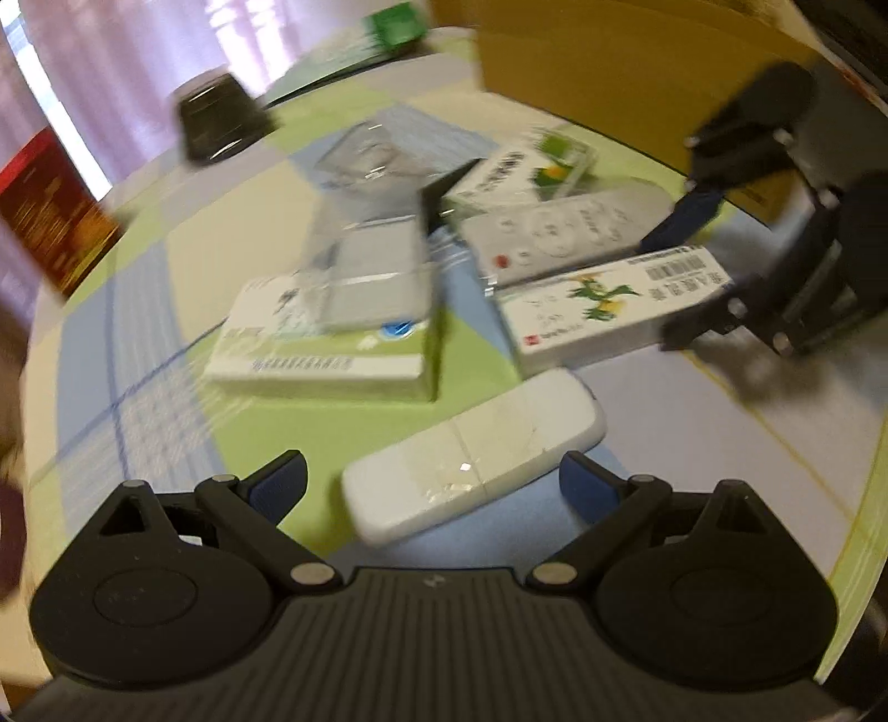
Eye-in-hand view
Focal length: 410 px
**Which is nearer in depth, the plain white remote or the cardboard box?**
The plain white remote

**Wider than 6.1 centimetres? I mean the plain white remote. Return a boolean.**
False

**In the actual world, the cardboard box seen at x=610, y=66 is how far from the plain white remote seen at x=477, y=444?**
Roughly 30.4 centimetres

